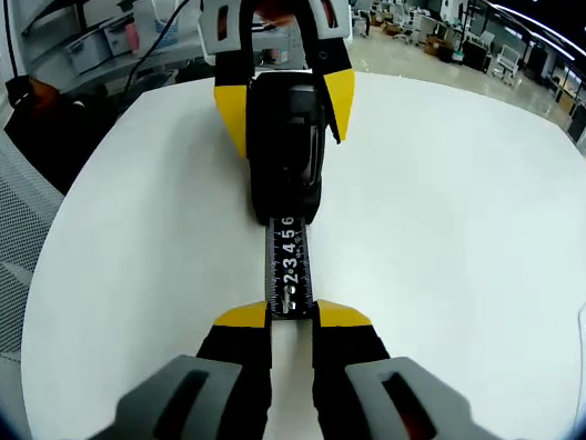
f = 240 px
open gripper how much for the numbered blade, in cm? Return JSON. -> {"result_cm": 2.2}
